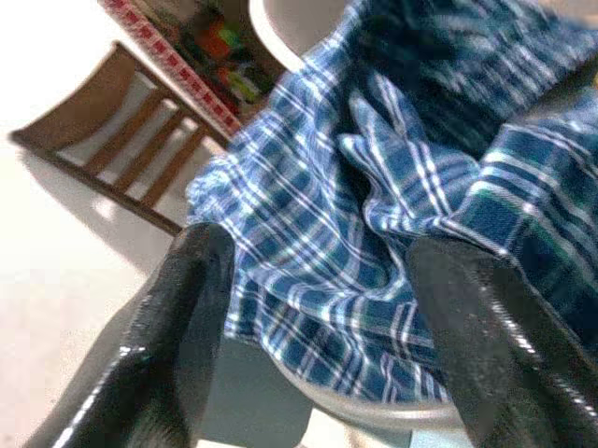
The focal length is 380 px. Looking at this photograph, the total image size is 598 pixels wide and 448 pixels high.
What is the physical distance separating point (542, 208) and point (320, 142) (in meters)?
0.104

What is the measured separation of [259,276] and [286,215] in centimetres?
3.4

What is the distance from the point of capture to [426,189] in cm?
12.7

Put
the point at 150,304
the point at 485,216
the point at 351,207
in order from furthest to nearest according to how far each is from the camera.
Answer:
1. the point at 351,207
2. the point at 485,216
3. the point at 150,304

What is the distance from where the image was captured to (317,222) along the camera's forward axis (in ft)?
0.604

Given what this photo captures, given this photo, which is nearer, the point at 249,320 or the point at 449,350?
the point at 449,350

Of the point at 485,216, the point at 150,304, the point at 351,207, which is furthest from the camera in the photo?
the point at 351,207

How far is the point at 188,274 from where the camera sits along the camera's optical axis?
7.1cm

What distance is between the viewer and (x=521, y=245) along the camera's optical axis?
0.306ft

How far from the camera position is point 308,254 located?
0.595ft

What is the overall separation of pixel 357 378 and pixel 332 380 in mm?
14

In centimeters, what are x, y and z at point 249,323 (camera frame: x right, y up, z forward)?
(-2.7, -5.2, 20.0)

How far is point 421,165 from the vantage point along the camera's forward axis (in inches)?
5.37

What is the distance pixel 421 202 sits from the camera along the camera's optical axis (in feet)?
0.408

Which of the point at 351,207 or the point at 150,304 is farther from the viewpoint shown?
the point at 351,207

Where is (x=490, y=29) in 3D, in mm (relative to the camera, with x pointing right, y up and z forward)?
(101, 105, 202)

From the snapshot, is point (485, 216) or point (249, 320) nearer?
point (485, 216)

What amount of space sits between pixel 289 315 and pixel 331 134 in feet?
0.299

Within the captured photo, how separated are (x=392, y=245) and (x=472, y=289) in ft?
0.202

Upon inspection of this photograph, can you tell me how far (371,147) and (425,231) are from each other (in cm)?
5.9

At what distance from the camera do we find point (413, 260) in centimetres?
9.5

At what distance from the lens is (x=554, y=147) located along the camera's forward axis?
0.098 metres

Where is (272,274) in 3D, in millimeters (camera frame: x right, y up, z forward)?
(-14, -24, 183)
